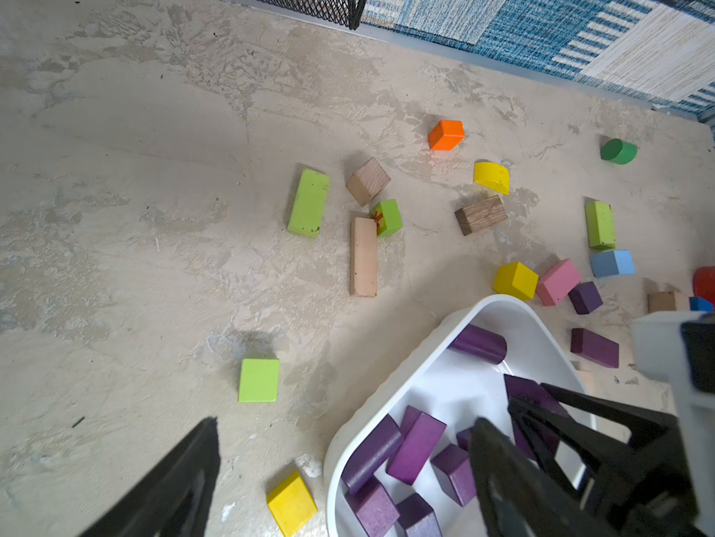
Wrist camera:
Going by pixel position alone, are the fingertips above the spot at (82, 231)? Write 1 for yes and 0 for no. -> 0.
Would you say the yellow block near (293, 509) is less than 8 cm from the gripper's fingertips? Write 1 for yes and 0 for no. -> 0
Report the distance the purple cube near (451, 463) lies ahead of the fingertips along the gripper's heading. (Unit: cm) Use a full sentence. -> The remaining forward travel before the fingers are even with the purple cube near (451, 463) is 9.9 cm.
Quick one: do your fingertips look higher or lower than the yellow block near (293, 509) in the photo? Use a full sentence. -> In the photo, the fingertips appear higher than the yellow block near (293, 509).
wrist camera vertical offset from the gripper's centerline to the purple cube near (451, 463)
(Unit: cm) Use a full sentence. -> To bring the jaws onto the purple cube near (451, 463) vertically in the wrist view, the gripper should travel 18.4 cm down.
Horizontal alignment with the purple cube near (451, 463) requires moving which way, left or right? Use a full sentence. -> Relative to the gripper, the purple cube near (451, 463) is on the right.
